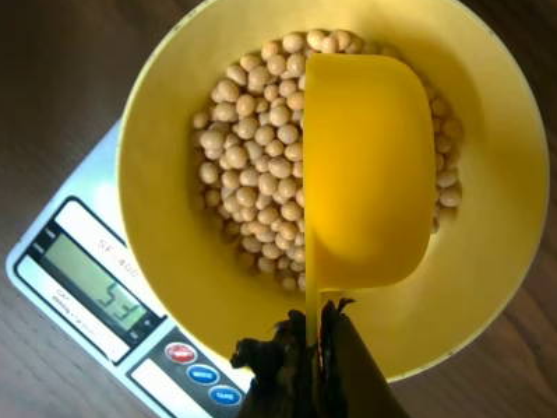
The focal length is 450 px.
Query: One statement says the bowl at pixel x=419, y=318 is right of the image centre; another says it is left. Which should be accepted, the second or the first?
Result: the first
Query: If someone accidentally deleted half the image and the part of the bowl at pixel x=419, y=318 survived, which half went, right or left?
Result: left
